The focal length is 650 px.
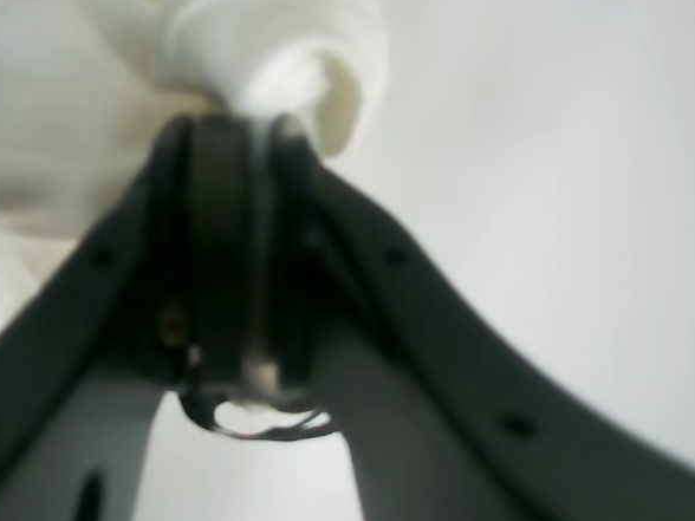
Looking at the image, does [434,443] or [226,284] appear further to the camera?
[226,284]

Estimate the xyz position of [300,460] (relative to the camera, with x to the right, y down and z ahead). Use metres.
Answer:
(-0.019, 0.077, 0.260)

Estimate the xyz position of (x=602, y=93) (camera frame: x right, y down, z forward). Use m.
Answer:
(0.110, -0.074, 0.297)

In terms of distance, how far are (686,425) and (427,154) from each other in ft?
0.555

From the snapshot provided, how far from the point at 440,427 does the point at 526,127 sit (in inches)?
9.50

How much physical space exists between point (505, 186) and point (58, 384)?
0.244 m

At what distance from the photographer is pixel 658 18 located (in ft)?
1.004

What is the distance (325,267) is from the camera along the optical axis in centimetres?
8.9

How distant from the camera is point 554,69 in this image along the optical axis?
0.946 ft

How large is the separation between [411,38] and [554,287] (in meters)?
0.121

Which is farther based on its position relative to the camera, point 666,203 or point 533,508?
point 666,203

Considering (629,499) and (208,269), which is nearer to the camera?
(629,499)

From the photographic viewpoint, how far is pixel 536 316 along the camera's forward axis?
0.290 meters

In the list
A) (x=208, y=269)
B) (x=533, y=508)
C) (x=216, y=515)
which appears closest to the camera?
(x=533, y=508)

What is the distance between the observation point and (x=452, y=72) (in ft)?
0.891

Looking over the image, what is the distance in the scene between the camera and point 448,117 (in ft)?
0.893

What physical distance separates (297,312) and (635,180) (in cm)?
24.9

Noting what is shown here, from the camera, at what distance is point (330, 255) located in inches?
3.52

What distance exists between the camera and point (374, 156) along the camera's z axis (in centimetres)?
26.2

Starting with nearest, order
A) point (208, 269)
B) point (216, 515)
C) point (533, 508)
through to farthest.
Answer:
point (533, 508)
point (208, 269)
point (216, 515)

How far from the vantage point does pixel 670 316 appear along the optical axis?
0.313 meters

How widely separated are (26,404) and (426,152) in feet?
0.746

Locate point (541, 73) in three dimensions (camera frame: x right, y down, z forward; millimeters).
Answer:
(82, -81, 286)
